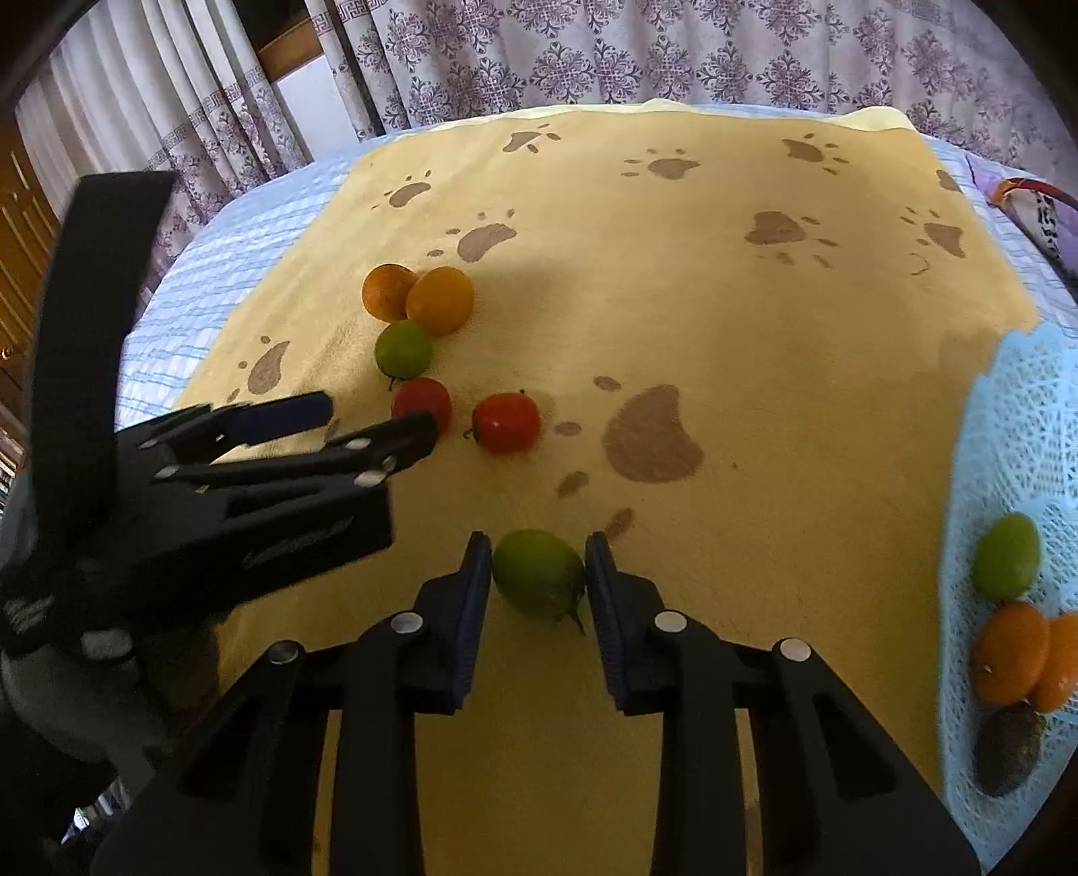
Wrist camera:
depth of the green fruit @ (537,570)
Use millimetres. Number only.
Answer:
110
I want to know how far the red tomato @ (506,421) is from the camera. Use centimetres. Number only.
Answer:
16.1
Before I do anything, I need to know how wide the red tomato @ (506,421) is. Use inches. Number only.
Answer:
1.1
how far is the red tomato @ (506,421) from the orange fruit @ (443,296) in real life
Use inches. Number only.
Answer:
3.4
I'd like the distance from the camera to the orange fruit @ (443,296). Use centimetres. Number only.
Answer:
20.0
